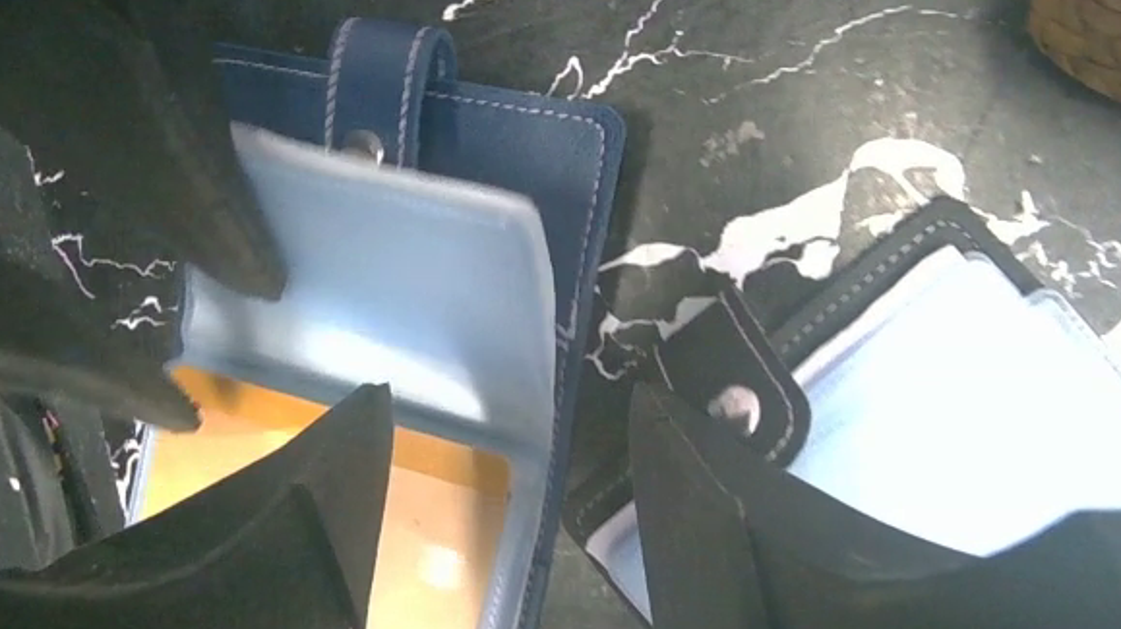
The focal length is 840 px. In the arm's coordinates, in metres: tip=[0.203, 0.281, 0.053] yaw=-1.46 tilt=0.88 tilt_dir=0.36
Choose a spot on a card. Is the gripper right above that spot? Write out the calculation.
Card: pixel (448, 479)
Going straight down, the gripper lands at: (540, 384)
Gap right in the image ≈ -0.019 m
Gap up in the image ≈ -0.020 m
Image right, in the arm's axes = (cos(yaw), sin(yaw)) = (cos(-1.46), sin(-1.46)) = (0.111, -0.994)
Image up, in the arm's axes = (-sin(yaw), cos(yaw)) = (0.994, 0.111)
Move = gap right × image right + gap up × image up = -0.019 × (0.111, -0.994) + (-0.020) × (0.994, 0.111) = (-0.022, 0.017) m
Goal = tip + move = (0.203, 0.281) + (-0.022, 0.017) = (0.181, 0.298) m
Length of the move = √((-0.022)² + 0.017²) = 0.028 m
Lined up (within 0.02 m)? 0.028 ≥ 0.02, so no
